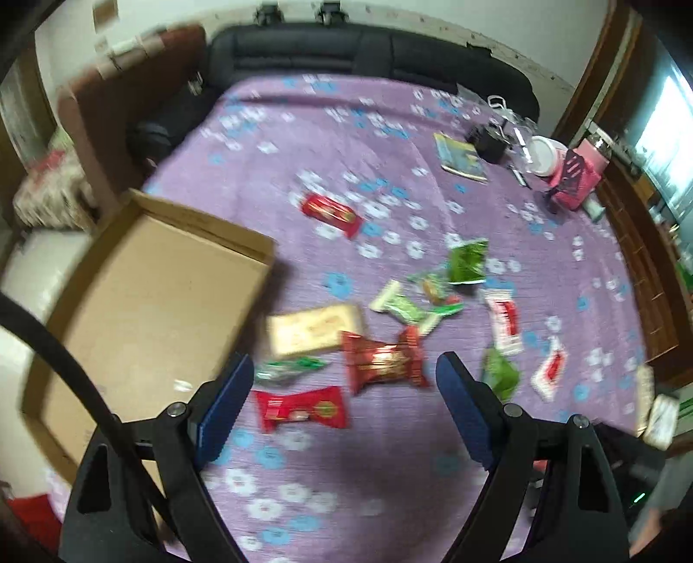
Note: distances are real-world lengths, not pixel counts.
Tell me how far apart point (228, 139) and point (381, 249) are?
0.291m

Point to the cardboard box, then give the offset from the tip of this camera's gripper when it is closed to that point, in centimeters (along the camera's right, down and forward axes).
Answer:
(143, 303), offset (-19.2, -1.8, 7.2)

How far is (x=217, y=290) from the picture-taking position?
224 mm

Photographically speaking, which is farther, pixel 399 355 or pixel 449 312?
pixel 449 312

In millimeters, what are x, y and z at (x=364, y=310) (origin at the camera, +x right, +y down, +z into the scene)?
(19, 22, 238)

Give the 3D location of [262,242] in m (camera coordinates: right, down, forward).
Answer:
(-0.070, -0.037, 0.220)

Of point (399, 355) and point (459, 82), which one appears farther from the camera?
point (459, 82)

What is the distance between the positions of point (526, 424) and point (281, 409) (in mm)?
158

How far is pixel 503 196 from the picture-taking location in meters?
0.349

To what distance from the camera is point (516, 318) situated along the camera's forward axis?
229 mm

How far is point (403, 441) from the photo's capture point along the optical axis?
18.5 centimetres

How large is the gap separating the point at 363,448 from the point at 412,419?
4.7 cm

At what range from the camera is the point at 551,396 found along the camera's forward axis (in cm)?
20.5

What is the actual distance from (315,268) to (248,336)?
0.089 meters

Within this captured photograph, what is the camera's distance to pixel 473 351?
22.9cm

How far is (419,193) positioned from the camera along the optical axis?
321 mm

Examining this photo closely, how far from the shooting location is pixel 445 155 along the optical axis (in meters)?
0.369

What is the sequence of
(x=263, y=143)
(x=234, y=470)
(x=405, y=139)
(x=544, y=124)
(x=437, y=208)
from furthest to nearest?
(x=544, y=124)
(x=405, y=139)
(x=263, y=143)
(x=437, y=208)
(x=234, y=470)
